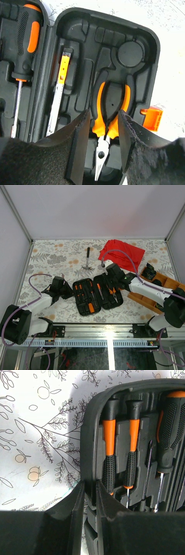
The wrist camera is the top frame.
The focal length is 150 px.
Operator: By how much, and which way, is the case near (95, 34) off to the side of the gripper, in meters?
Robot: 0.013 m to the left
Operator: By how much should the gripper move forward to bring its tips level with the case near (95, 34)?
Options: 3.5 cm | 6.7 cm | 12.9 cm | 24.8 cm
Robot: 12.9 cm
